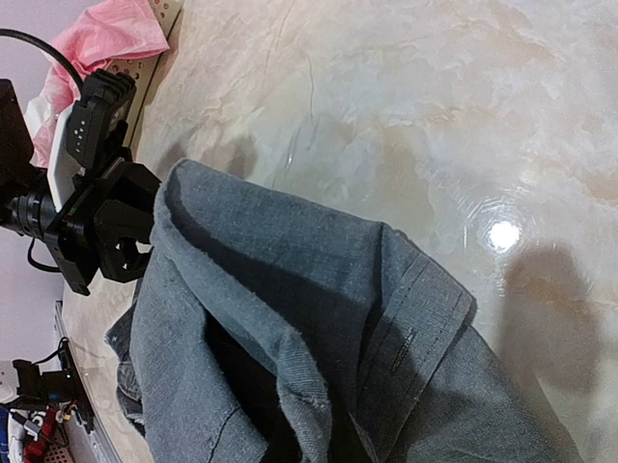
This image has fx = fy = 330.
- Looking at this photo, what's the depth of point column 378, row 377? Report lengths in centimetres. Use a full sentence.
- Looking through the camera, point column 378, row 377 is about 12.9 centimetres away.
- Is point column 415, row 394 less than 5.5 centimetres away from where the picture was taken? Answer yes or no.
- No
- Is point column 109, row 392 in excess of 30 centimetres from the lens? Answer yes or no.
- Yes
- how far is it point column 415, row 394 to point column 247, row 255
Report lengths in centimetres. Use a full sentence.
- The actual distance between point column 415, row 394 and point column 247, row 255 is close to 9.3 centimetres.
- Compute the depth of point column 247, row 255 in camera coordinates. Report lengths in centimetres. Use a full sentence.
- The distance from the camera to point column 247, row 255 is 14.0 centimetres.
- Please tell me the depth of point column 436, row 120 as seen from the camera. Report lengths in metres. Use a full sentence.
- The camera is separated from point column 436, row 120 by 0.149 metres.
